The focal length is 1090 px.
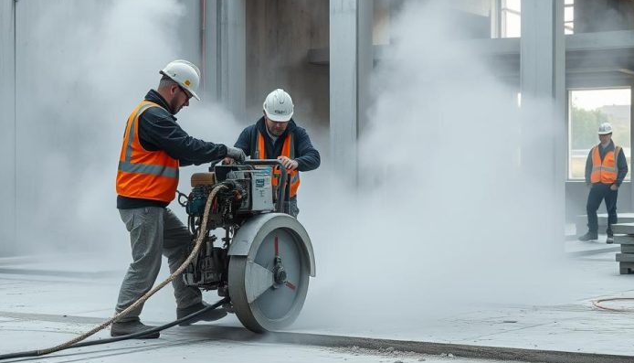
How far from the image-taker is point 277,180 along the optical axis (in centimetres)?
774

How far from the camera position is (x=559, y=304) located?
29.3 feet

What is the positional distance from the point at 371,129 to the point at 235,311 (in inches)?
399

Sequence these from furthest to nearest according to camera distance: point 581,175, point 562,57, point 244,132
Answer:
point 581,175
point 562,57
point 244,132

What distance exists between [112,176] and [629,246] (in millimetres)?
7245

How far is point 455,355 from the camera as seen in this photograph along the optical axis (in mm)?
6639

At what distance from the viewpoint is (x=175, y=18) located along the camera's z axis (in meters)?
17.8

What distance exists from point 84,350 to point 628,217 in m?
11.5

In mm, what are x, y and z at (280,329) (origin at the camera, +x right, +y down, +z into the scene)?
(-245, 1003, 7403)

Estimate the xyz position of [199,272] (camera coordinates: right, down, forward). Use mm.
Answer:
(-780, 601, 7249)

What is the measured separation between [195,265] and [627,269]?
6.30 meters

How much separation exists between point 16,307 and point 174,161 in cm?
262

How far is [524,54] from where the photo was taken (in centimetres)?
1482

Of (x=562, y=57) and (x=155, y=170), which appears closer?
(x=155, y=170)

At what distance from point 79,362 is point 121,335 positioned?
0.87 metres

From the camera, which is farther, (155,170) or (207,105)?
(207,105)

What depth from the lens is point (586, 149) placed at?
28302mm

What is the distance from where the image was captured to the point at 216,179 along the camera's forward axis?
23.8 feet

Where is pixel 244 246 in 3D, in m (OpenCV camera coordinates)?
(-0.47, 0.42, 7.06)

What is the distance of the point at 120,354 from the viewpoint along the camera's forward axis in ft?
21.8

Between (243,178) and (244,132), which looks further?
(244,132)

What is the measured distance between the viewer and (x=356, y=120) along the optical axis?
16620 millimetres

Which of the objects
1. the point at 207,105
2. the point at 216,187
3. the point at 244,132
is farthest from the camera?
the point at 207,105
